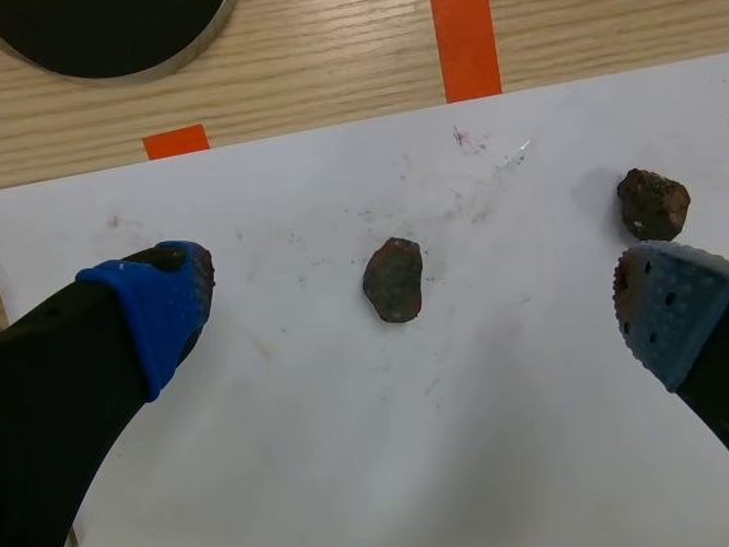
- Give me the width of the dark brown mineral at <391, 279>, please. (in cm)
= 1.9
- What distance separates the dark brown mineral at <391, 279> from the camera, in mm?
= 164
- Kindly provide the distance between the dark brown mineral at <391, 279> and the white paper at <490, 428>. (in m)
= 0.076
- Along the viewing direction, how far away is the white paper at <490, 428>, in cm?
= 19.2
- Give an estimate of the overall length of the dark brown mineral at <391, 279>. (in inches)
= 1.1
